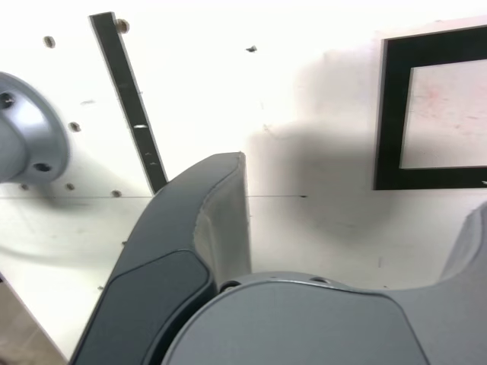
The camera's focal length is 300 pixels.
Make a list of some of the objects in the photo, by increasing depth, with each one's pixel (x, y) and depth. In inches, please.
black flat strip: [465, 44]; 6.6 in
black square frame: [401, 55]; 7.0 in
black flat strip: [471, 176]; 8.1 in
black flat strip: [111, 44]; 8.3 in

